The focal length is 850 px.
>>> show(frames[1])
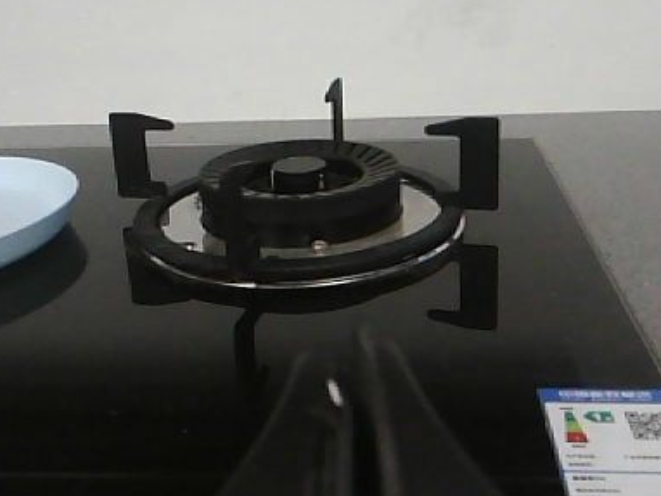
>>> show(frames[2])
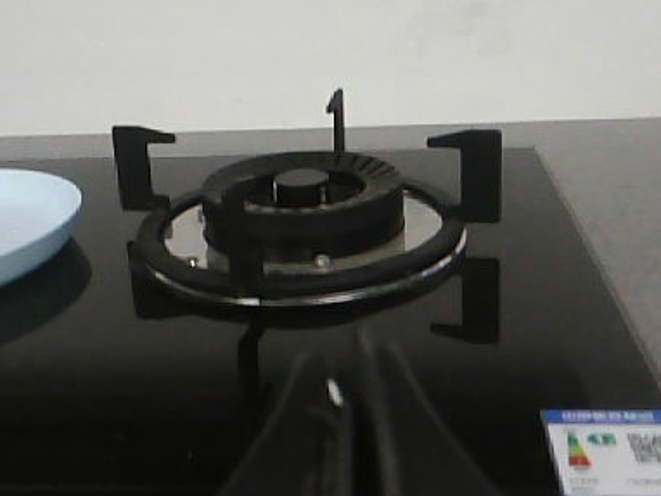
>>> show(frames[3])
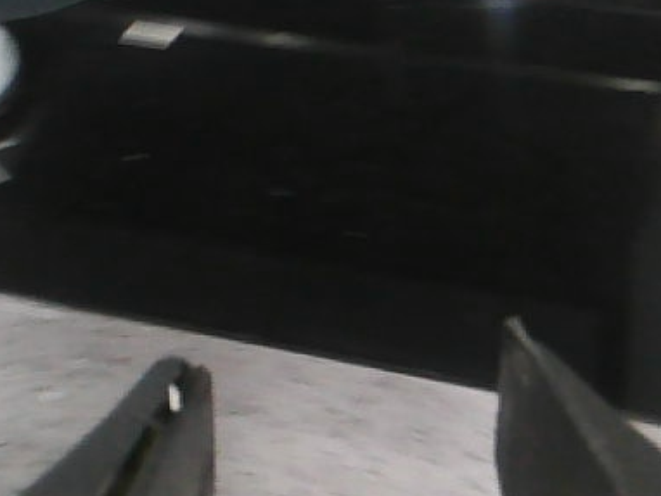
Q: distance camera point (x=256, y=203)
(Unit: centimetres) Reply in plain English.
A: About 29 cm from the camera.
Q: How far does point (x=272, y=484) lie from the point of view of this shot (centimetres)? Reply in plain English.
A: Estimated at 26 cm.
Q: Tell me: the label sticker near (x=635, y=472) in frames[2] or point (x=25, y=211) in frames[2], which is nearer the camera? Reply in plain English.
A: The label sticker near (x=635, y=472) in frames[2], by the look of it.
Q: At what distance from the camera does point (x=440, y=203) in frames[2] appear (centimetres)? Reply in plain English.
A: Maybe 47 cm.
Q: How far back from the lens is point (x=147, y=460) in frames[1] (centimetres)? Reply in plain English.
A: 28 cm.
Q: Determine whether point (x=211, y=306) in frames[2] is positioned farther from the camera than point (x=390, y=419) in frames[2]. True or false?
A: true
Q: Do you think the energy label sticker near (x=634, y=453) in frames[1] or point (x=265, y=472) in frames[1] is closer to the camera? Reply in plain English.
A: Point (x=265, y=472) in frames[1], by the look of it.
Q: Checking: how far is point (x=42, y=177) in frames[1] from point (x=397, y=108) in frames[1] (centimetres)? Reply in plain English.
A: Best guess: 32 cm.
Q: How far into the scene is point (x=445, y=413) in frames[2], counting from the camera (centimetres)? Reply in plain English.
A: Somewhere near 30 cm.
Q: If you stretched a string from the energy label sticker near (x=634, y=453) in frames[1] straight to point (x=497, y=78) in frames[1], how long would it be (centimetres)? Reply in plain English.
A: Around 49 cm.
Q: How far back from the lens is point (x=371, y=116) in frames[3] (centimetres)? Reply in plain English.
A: Roughly 30 cm.
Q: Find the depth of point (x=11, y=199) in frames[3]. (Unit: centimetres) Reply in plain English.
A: Point (x=11, y=199) in frames[3] sits about 30 cm away.
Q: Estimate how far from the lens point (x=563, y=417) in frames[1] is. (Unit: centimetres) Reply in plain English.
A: The camera is 29 cm from point (x=563, y=417) in frames[1].
